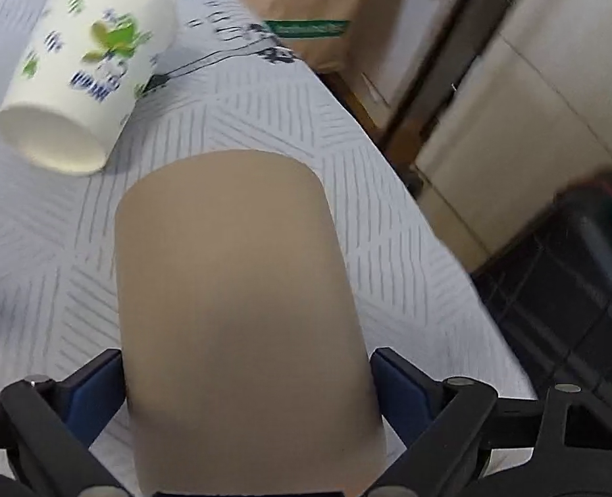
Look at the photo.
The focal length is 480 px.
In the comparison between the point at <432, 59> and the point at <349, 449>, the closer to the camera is the point at <349, 449>.
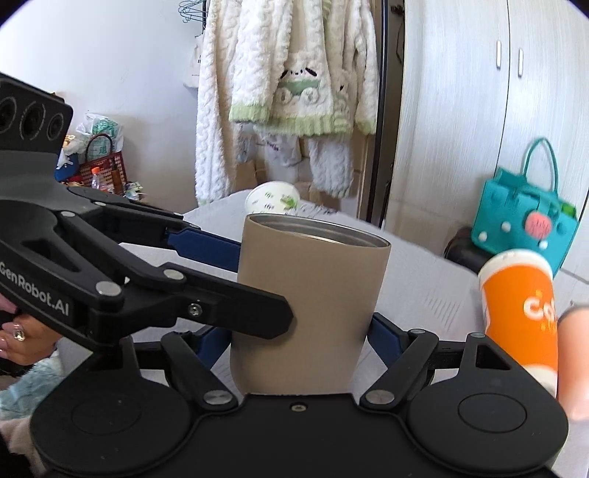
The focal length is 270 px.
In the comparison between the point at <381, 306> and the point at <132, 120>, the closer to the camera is the point at <381, 306>.
